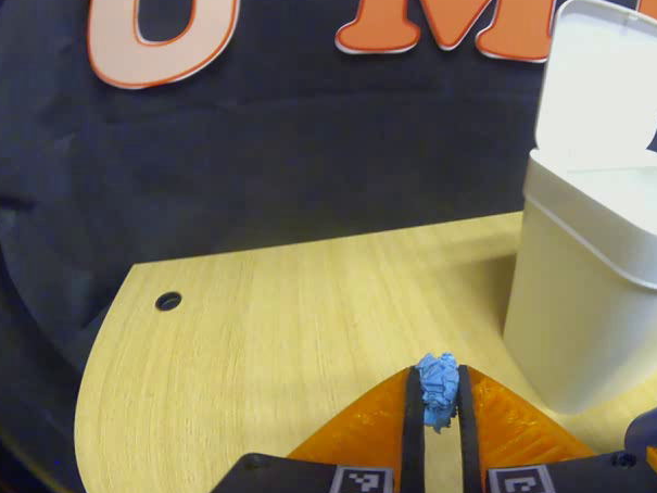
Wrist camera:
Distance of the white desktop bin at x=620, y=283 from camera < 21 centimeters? yes
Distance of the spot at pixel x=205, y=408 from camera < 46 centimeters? yes
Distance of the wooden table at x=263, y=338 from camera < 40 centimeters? yes
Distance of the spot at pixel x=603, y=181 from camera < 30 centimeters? yes
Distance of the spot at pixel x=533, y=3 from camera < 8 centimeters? no
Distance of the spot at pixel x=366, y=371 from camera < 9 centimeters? no
